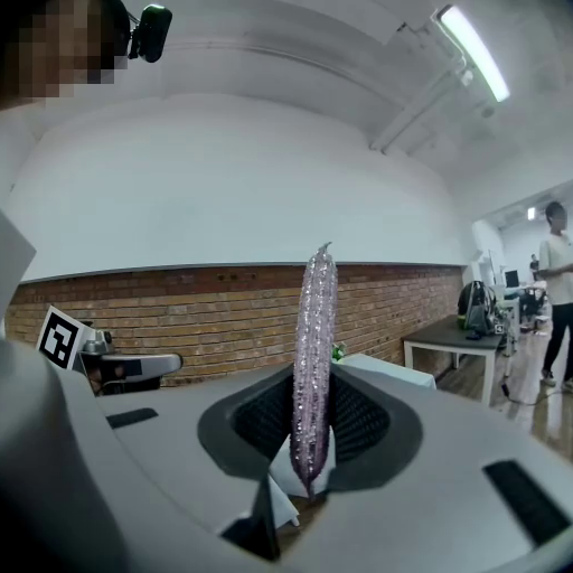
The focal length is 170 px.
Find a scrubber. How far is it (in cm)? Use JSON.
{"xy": [313, 337], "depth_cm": 8.8}
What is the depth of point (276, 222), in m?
0.967
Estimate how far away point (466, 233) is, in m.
2.135
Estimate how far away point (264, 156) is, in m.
1.000
